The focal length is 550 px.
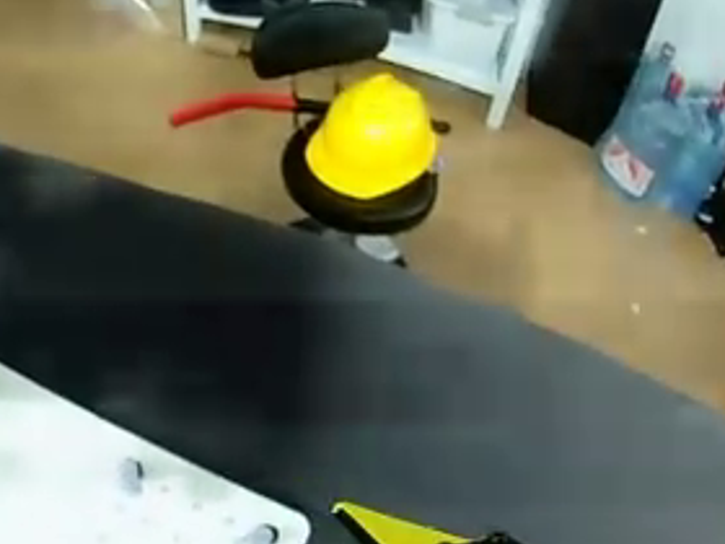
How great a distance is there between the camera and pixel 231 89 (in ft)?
5.722

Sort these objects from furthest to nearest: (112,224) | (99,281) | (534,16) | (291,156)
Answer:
(534,16) > (291,156) > (112,224) > (99,281)

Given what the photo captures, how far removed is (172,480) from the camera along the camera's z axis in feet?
0.865

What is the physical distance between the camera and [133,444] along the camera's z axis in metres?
0.269

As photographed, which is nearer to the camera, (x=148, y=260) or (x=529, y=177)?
(x=148, y=260)

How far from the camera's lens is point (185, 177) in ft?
4.771

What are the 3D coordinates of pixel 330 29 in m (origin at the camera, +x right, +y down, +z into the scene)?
(-0.031, -0.479, 1.030)

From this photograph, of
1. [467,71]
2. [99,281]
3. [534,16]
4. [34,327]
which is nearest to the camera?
[34,327]

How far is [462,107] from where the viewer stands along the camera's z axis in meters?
1.904

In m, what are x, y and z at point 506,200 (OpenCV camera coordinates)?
(0.455, -0.217, 1.649)

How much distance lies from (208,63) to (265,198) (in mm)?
701

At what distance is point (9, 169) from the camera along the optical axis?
0.383 m

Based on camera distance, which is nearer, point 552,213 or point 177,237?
point 177,237

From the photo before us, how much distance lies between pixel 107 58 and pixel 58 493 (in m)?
1.923

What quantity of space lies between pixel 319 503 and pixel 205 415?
8.4 centimetres

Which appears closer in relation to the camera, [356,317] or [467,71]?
[356,317]

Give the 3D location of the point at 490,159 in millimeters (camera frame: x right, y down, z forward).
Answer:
(441, -362, 1757)

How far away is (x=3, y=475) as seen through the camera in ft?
0.775

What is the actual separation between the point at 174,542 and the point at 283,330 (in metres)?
0.148

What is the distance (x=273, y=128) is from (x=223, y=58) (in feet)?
1.436

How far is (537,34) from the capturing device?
184.1cm

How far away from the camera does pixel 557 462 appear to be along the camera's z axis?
0.336 m

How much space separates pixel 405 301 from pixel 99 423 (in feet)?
0.704
